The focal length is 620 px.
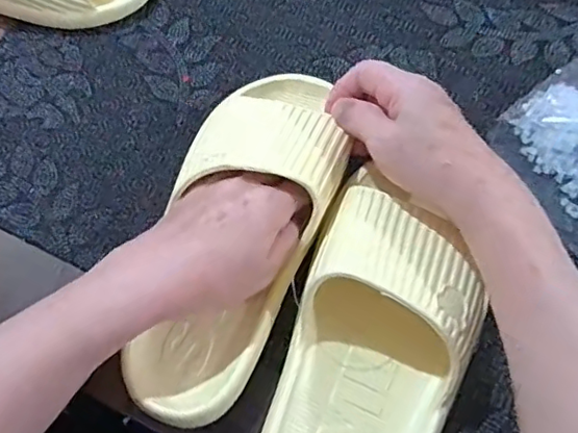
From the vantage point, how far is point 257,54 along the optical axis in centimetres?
48.5

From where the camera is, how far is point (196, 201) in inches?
14.61

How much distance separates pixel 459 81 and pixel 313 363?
0.244m

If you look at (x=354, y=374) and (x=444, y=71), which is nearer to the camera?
(x=354, y=374)

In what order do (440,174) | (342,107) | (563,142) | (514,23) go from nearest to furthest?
(440,174) → (342,107) → (563,142) → (514,23)

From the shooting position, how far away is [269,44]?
49.0 centimetres

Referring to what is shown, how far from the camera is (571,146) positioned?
0.449m

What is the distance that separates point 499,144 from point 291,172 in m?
0.179

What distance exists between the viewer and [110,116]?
0.453 m

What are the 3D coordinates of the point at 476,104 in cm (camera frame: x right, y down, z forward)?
(13.6, -8.6, 47.7)

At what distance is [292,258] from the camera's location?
39.0 centimetres

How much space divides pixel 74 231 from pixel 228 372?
145 mm

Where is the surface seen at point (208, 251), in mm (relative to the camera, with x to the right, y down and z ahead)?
(-46, 18, 344)

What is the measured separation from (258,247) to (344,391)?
0.317 feet

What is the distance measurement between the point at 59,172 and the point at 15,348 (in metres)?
0.155

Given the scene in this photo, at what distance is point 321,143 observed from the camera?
401 millimetres

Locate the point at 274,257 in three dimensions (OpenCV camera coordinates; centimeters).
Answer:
(-1.1, 2.2, 37.2)

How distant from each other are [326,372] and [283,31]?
26.5 centimetres

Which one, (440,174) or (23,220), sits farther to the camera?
(23,220)

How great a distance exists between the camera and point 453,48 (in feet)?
1.628

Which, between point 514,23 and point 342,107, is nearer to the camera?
point 342,107

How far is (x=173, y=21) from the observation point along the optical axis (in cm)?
48.8

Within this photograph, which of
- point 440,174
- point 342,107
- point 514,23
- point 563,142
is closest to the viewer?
point 440,174
